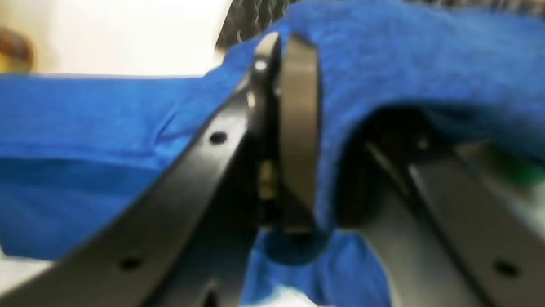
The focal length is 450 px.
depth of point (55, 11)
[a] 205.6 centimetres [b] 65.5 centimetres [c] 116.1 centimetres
[b] 65.5 centimetres
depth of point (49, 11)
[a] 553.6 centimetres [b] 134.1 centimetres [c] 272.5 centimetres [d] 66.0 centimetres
[d] 66.0 centimetres
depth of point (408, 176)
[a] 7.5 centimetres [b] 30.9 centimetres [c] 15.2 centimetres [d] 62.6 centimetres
[a] 7.5 centimetres
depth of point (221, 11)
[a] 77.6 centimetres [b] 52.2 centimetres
[b] 52.2 centimetres
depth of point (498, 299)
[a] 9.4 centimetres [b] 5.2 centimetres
[b] 5.2 centimetres
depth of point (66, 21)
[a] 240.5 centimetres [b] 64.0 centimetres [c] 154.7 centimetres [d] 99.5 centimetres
[b] 64.0 centimetres
